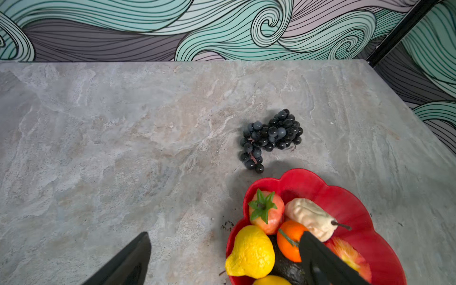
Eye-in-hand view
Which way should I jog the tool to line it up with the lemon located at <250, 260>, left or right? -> Looks like right.
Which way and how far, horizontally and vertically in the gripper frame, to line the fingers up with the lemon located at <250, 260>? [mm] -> To center the lemon located at <250, 260> on the tool axis, the gripper moves 31 millimetres to the right and 112 millimetres down.
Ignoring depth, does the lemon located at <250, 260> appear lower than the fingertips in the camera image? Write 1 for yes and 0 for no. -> 1.
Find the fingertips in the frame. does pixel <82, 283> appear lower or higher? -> Pixel <82, 283> is lower in the frame.
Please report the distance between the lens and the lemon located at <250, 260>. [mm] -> Depth: 190 millimetres.
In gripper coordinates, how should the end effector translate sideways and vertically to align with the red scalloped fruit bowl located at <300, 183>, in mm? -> Move the gripper 137 millimetres to the right and 102 millimetres down.
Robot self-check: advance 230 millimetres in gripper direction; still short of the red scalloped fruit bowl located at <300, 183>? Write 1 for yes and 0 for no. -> 0
